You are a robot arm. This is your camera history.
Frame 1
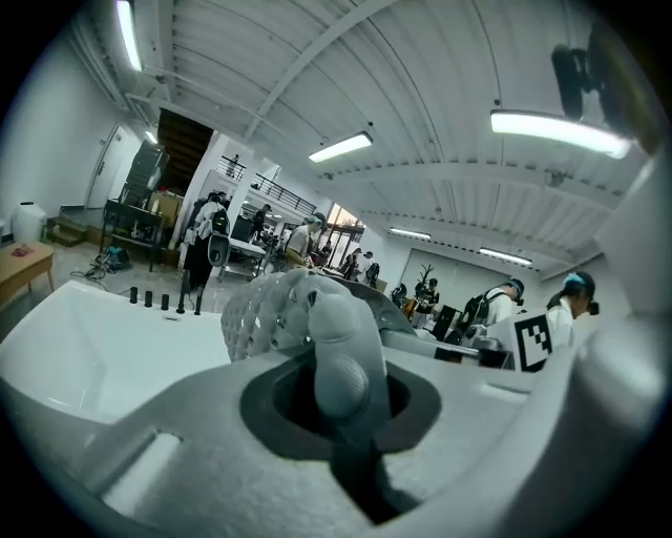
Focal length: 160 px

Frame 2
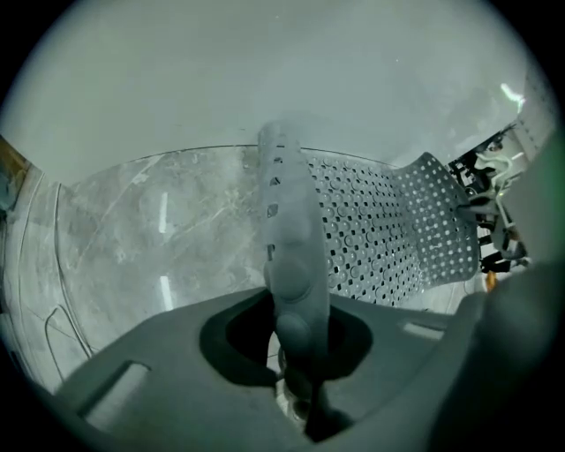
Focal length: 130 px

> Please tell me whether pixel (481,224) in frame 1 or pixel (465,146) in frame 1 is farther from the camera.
Pixel (481,224) in frame 1.
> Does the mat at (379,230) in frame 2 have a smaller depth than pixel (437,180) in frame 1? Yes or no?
Yes.
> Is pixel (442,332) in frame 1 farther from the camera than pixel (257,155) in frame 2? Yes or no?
Yes.
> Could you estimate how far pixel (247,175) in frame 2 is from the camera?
0.7 feet.
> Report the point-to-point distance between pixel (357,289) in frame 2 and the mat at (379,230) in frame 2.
0.4 feet.
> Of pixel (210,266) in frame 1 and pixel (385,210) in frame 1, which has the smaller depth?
Pixel (210,266) in frame 1.
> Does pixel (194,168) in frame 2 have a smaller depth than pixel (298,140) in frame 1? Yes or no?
Yes.
